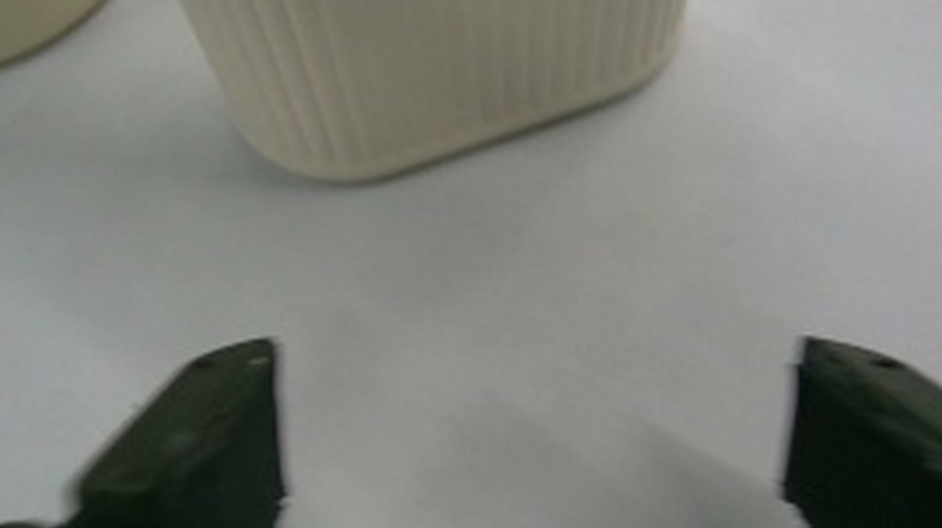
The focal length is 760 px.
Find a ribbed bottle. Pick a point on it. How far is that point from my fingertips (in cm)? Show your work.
Where the fingertips would meet: pixel (528, 386), depth ≈ 11.2 cm
Ribbed bottle: pixel (428, 29), depth ≈ 12.7 cm
Forward = object depth - fingertip depth = 12.7 - 11.2 = 1.5 cm
Right of the fingertips ≈ -1.5 cm
Down from the fingertips ≈ -5.9 cm
Distance = sqrt(forward^2 + right^2 + down^2) = sqrt(1.5^2 + (-1.5)^2 + (-5.9)^2) = 6.3 cm
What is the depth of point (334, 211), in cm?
15.1
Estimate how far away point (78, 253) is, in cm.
15.1
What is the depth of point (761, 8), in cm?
16.7
